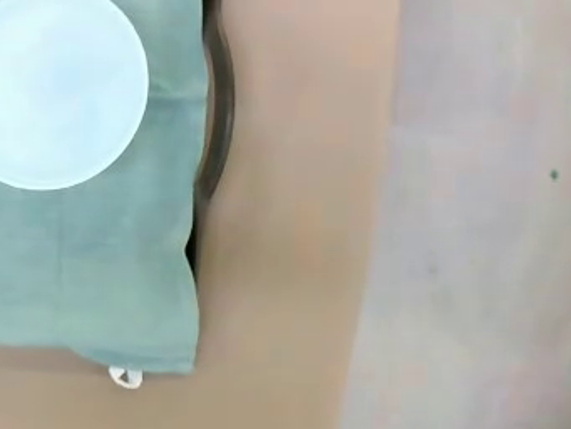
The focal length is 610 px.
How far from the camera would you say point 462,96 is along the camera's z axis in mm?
1355

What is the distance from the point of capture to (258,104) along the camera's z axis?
1.251 ft

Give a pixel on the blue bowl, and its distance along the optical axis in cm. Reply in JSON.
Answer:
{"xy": [46, 84], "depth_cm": 30.6}

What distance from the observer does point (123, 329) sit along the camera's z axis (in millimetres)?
365

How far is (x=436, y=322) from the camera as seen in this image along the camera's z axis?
57.03 inches

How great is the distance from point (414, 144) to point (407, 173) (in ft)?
0.217

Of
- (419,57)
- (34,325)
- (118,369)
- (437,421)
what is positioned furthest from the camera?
(437,421)

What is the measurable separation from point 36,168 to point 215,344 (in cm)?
17.3

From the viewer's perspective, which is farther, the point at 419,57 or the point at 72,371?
the point at 419,57

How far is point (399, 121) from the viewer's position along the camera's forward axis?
1.341m

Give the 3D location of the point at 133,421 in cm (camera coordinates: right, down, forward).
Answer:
(-10.7, 14.7, 40.5)

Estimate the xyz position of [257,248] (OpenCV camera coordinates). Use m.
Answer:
(-0.018, 0.022, 0.398)

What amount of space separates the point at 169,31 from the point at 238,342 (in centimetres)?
20.9

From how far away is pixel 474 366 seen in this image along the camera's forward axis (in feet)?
4.901

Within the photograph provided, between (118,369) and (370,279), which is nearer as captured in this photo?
(118,369)

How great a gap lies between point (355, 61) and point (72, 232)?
211mm

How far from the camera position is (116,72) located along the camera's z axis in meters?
0.310

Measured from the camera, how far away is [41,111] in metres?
0.307
